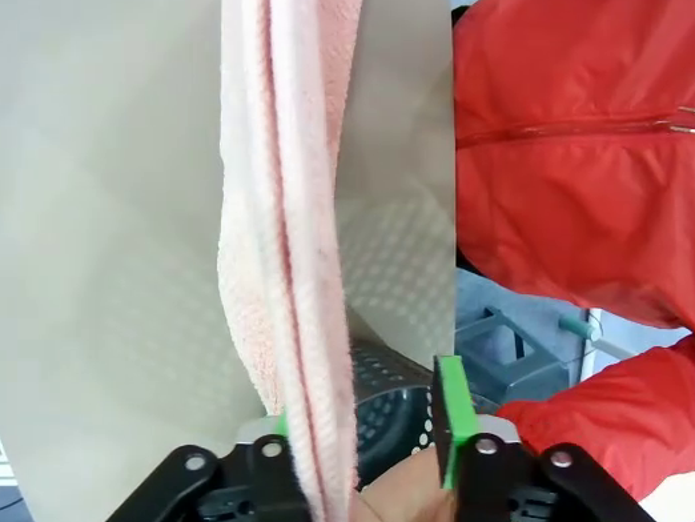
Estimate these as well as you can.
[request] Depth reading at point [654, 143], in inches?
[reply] 12.8
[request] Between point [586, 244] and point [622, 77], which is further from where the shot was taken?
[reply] point [586, 244]
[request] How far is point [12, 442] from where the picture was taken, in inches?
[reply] 18.2
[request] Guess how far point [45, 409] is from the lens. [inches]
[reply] 18.6
